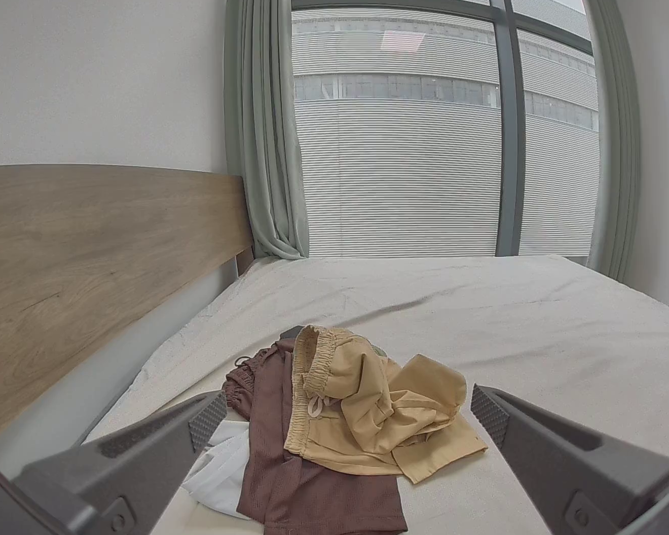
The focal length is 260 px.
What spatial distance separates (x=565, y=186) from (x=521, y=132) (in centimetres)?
51.6

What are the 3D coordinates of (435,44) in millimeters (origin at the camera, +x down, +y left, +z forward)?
(-1397, -623, 1263)

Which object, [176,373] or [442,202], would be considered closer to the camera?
[176,373]

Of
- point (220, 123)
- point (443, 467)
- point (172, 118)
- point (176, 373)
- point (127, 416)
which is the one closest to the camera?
point (443, 467)

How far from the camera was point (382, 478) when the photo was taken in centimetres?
31.5

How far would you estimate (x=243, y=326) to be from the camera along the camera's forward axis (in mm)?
751

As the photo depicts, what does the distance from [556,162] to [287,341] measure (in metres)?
1.95

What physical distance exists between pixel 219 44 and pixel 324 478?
70.05 inches

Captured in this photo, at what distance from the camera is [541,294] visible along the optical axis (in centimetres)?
88.8

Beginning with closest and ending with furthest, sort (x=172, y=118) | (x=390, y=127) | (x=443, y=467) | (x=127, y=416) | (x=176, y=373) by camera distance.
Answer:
(x=443, y=467)
(x=127, y=416)
(x=176, y=373)
(x=172, y=118)
(x=390, y=127)

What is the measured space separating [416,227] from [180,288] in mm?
1335

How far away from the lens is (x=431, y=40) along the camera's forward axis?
1.26m

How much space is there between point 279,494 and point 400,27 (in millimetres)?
2077

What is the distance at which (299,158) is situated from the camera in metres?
1.36

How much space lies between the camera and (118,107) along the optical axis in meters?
0.52

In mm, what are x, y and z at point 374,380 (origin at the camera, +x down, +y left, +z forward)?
(168, -59, 370)

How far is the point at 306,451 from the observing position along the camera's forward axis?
13.07 inches

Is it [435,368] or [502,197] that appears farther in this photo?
[502,197]

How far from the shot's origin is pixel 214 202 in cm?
105.8

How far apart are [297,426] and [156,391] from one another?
1.103 ft

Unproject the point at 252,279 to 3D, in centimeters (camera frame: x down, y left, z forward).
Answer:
(5.6, 36.6, 114.2)

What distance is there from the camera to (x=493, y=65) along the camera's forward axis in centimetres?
128.4

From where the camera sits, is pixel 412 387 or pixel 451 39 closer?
pixel 412 387
